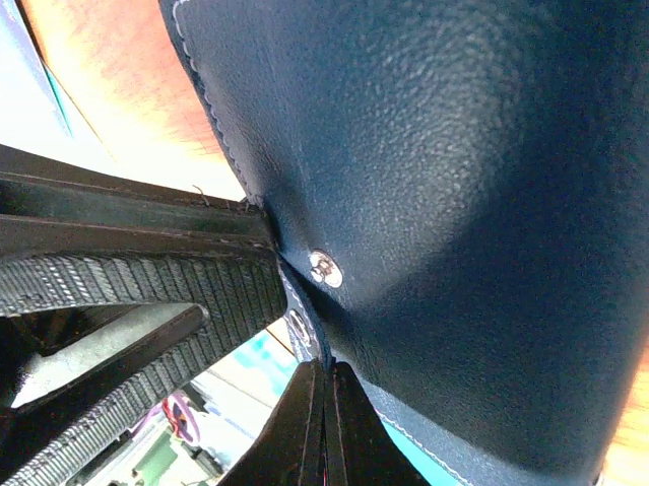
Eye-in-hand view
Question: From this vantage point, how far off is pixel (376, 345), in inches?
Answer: Roughly 3.3 in.

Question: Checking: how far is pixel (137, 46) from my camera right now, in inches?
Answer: It's about 4.0 in away.

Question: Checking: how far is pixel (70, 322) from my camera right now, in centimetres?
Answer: It's roughly 9.9 cm from the lens.

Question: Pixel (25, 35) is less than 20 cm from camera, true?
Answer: Yes

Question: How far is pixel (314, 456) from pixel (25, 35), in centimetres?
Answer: My estimate is 16.2 cm.

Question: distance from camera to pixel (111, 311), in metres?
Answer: 0.093 m.

